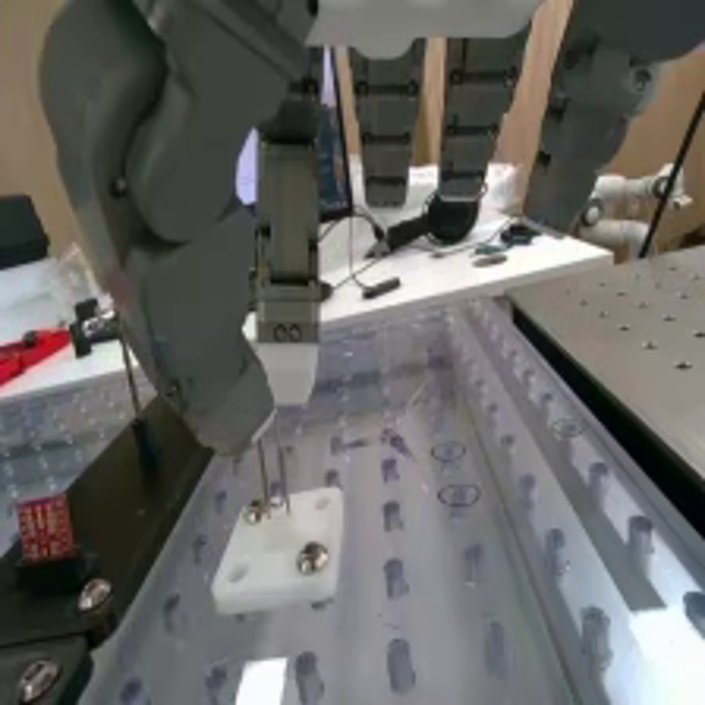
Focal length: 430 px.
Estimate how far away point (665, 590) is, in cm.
10.9
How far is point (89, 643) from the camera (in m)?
0.131
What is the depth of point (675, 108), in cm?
234.0
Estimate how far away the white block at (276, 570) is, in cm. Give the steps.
Actual size ≈ 3.0 cm
Endpoints: (276, 508), (276, 605)
Apparent size = 605 - 508 = 97 px
Depth = focal length * actual size / apparent size = 430 * 3.0 / 97 = 13.3 cm
